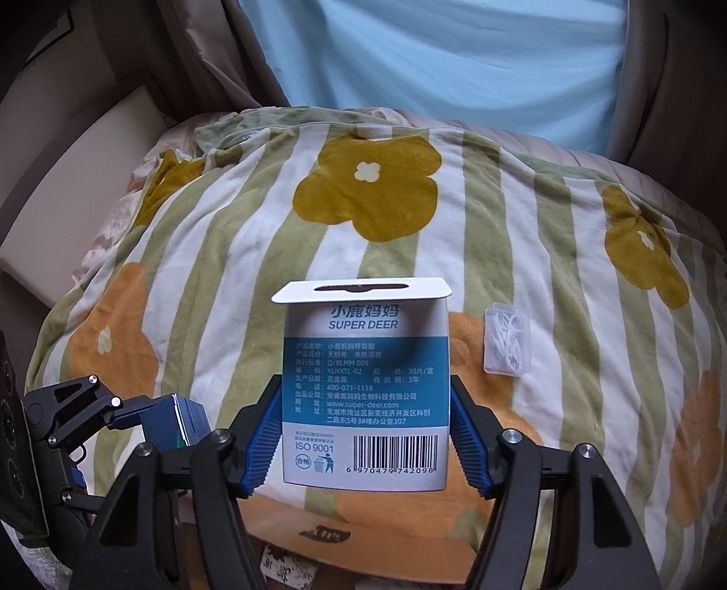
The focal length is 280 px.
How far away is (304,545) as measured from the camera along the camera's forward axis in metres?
0.160

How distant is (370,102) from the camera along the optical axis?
0.712m

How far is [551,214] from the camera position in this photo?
0.382 meters

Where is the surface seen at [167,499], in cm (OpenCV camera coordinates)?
(-5.7, 5.5, 5.1)

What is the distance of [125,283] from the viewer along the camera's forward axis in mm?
352

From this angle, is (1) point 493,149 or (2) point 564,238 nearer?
(2) point 564,238

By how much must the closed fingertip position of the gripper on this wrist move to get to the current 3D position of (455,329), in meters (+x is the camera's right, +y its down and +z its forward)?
(0.106, -0.014, 0.181)

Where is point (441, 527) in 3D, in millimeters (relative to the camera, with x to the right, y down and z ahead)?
(83, 230, 219)

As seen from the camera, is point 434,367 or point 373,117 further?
point 373,117

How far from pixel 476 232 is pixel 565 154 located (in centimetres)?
42.4

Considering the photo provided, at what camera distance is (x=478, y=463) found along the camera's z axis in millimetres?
71

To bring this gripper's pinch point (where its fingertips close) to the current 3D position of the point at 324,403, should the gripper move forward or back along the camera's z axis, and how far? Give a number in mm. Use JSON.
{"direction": "back", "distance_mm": 30}

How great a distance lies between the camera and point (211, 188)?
42.4 centimetres

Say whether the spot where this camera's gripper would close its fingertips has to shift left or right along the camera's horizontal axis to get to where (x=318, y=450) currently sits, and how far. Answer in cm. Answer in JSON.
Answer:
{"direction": "left", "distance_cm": 1.8}

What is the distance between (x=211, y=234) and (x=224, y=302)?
0.122 metres

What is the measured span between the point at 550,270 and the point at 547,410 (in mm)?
196

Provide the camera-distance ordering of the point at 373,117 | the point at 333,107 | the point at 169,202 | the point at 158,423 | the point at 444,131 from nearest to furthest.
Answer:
the point at 158,423 → the point at 169,202 → the point at 444,131 → the point at 373,117 → the point at 333,107

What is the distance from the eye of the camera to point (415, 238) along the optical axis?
38.0 cm

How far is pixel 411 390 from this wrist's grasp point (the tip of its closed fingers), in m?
0.037

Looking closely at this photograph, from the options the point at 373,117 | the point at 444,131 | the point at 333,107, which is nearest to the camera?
the point at 444,131

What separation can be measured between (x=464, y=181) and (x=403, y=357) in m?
0.411

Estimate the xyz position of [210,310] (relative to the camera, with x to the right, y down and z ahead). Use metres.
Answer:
(-0.223, 0.001, 0.362)

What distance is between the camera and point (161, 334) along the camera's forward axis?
343 millimetres

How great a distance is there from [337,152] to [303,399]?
0.506m

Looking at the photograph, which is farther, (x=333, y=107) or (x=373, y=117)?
(x=333, y=107)

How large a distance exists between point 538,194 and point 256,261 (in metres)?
0.494

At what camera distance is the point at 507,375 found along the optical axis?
283 mm
